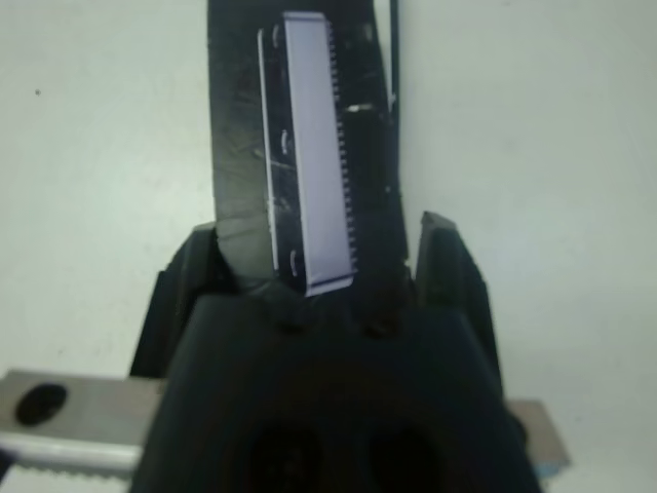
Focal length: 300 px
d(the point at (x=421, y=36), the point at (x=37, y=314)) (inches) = 8.9
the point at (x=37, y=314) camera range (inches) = 5.4
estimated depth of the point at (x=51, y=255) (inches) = 5.6
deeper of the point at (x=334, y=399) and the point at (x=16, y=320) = point at (x=16, y=320)
